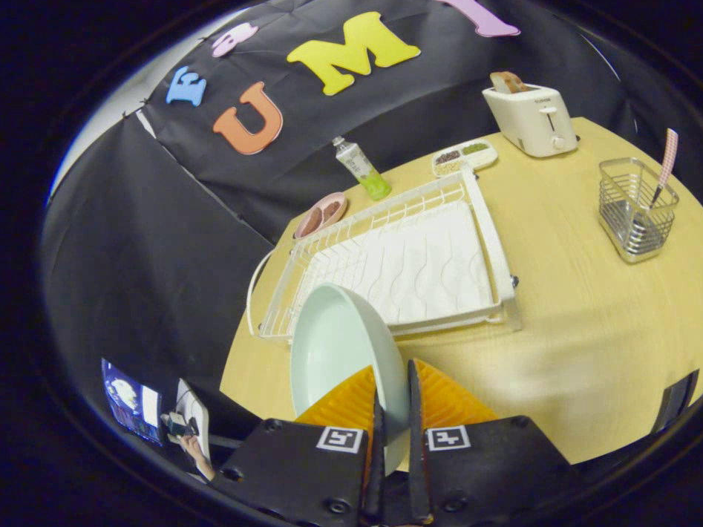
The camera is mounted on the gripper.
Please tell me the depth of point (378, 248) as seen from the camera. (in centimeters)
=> 43.6 cm
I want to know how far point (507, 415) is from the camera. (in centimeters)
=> 14.6 cm
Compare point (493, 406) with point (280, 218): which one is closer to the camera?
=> Point (493, 406)
